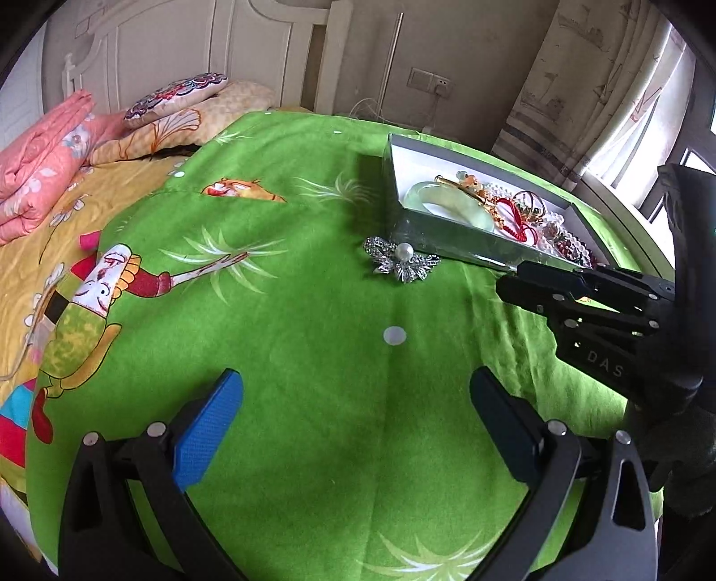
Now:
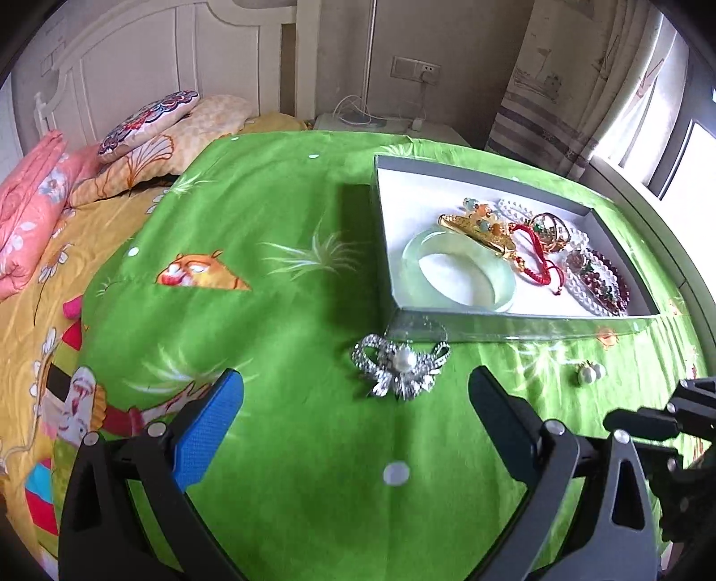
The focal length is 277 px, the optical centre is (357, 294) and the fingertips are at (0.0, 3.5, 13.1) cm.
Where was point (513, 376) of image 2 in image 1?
[491, 290]
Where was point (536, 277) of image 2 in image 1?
[513, 234]
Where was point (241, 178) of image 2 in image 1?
[275, 138]
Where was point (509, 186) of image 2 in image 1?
[498, 173]
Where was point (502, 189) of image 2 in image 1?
[492, 175]
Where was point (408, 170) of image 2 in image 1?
[415, 149]
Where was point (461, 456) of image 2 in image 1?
[450, 333]
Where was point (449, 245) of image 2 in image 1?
[442, 197]
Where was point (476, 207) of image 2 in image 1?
[466, 176]
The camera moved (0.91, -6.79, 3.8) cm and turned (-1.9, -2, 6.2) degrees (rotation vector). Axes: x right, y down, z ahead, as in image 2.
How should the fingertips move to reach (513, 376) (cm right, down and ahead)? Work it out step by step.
Same point in image 1: (491, 290)
Lens distortion: too large to triangulate
Depth by eye ≈ 14.0 cm
Right of the camera ≈ 9.3 cm
Down from the camera ≈ 4.9 cm
Offset = (right, down, depth) - fingertips = (9.3, 4.9, 14.0) - (0.0, 3.5, 13.1) = (9.3, 1.4, 0.9) cm
Between the fingers? no
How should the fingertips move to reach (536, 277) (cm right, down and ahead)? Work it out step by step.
Same point in image 1: (513, 234)
Lens distortion: too large to triangulate
Depth by eye ≈ 18.1 cm
Right of the camera ≈ 13.8 cm
Down from the camera ≈ -1.3 cm
Offset = (right, down, depth) - fingertips = (13.8, -1.3, 18.1) - (0.0, 3.5, 13.1) = (13.8, -4.8, 5.0) cm
Between the fingers? no
